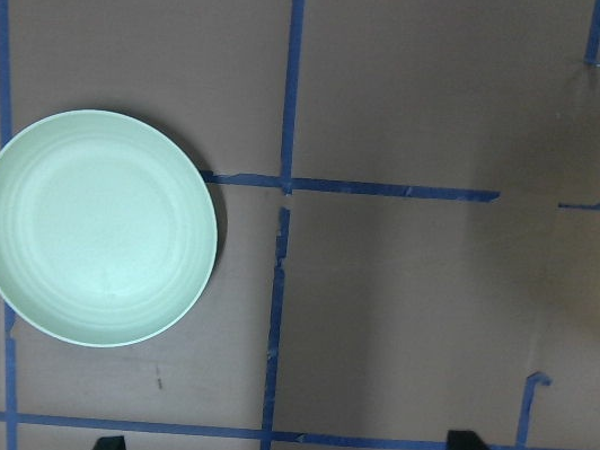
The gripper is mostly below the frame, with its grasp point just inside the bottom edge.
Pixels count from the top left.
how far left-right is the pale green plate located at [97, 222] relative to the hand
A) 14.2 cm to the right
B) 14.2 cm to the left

B

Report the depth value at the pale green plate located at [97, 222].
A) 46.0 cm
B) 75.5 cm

A

